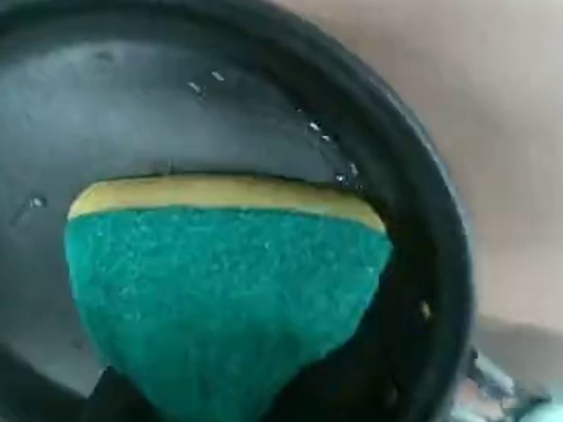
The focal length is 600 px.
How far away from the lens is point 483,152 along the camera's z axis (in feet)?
0.500

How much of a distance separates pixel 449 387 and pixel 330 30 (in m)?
0.091

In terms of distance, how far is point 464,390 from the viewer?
0.154 metres

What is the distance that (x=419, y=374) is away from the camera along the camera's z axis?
0.509 feet

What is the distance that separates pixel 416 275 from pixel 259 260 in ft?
0.156

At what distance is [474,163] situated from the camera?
0.504 feet

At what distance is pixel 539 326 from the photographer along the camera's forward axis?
0.174 meters

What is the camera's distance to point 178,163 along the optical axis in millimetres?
150

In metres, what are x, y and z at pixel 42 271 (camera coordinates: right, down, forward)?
(-0.066, 0.017, 0.163)

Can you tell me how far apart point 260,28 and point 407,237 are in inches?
2.48

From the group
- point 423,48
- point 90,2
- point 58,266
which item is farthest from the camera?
point 58,266

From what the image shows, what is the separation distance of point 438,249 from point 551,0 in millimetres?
63

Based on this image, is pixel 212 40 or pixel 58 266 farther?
pixel 58 266

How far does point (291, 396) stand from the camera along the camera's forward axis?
0.126 metres

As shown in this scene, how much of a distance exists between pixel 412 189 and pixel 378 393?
0.204 feet

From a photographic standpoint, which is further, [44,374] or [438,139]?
[44,374]

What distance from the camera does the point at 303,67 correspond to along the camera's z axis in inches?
4.98

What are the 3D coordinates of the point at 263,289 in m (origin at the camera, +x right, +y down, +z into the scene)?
(-0.004, 0.016, 0.123)

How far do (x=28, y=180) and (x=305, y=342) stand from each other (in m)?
0.083

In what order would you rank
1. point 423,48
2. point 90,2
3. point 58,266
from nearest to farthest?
point 90,2, point 423,48, point 58,266

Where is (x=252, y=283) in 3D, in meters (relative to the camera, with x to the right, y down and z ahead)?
(-0.006, 0.015, 0.123)

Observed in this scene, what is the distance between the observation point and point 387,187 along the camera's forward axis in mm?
146
